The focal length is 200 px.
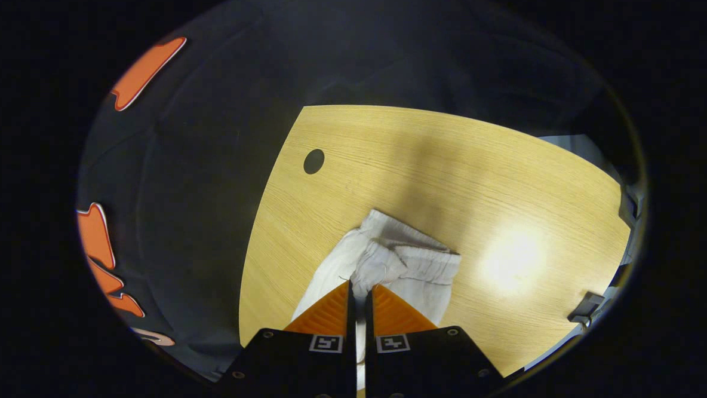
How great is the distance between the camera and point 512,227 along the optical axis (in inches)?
6.42

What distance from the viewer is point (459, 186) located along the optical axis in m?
0.212

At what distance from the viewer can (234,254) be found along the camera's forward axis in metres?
0.418

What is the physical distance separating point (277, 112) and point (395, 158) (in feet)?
1.025

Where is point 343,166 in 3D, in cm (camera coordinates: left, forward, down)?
(1.8, 32.2, -6.3)

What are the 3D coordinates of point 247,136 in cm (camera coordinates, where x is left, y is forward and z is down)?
(22.7, 34.4, -15.2)

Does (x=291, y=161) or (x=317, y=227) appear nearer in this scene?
(x=317, y=227)

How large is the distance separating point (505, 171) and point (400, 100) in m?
0.451

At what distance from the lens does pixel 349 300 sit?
0.364 feet

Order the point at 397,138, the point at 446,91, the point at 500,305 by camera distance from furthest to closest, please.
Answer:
the point at 446,91, the point at 397,138, the point at 500,305

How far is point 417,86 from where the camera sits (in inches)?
18.81

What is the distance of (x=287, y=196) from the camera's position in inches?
15.20

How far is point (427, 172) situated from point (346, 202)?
0.133m

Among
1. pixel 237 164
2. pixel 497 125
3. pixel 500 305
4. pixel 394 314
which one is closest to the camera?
pixel 394 314

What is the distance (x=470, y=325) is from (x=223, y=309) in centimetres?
64.6

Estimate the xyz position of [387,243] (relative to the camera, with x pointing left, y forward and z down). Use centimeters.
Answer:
(-4.2, 22.7, 6.2)

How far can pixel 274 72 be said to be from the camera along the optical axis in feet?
0.989

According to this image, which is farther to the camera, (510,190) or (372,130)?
(372,130)

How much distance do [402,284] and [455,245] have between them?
8.2 centimetres

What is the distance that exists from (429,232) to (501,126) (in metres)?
0.200

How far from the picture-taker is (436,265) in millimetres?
191

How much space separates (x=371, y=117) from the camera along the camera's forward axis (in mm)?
315

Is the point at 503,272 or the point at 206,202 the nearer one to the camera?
the point at 503,272
